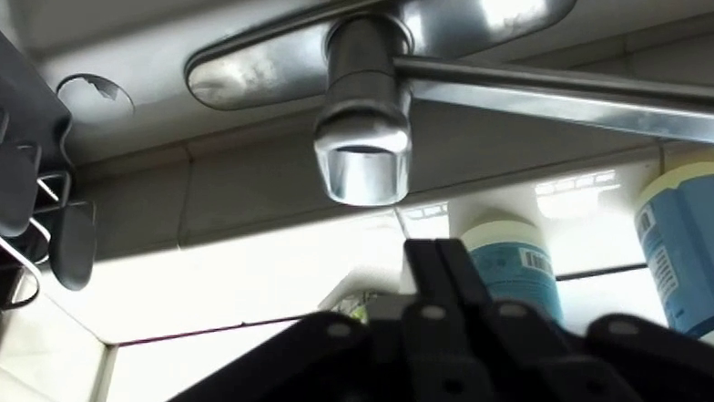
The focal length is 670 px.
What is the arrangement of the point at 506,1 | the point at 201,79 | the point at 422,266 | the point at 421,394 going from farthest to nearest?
the point at 201,79 > the point at 506,1 > the point at 422,266 > the point at 421,394

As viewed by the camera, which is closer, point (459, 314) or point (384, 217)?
point (459, 314)

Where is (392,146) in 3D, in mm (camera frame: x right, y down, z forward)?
(17, -26, 323)

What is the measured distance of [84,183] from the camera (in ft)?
1.697

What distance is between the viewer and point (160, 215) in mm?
475

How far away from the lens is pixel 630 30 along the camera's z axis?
0.424 meters

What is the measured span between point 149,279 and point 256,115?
0.143 metres

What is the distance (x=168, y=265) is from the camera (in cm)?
46.8

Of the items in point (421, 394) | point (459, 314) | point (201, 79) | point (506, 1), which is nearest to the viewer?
point (421, 394)

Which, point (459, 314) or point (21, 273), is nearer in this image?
point (459, 314)

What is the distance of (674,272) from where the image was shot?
36.4cm

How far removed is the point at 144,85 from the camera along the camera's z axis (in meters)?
0.450

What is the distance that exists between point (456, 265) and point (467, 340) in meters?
0.031

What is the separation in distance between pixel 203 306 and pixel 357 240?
0.479ft

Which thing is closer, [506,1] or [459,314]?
[459,314]

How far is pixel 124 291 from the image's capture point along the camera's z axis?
1.614 feet

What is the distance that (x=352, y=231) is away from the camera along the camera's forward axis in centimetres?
43.9

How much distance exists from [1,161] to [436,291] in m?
0.321

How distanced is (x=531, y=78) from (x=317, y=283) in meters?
0.228

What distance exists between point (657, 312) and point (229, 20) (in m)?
0.349

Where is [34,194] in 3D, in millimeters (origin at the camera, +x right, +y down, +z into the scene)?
(-192, -4, 384)

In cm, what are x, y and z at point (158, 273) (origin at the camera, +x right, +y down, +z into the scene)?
(-14.4, 5.3, 47.5)

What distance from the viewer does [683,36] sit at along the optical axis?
16.81 inches
